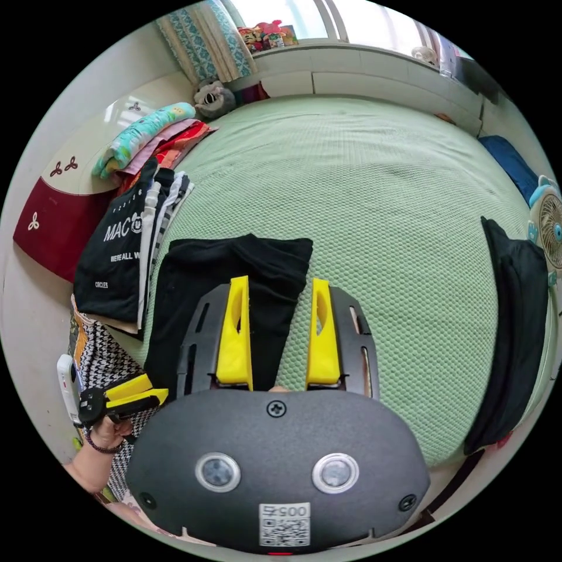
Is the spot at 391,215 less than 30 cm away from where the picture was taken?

yes

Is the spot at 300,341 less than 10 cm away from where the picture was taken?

no

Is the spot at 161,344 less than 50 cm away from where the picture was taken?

yes

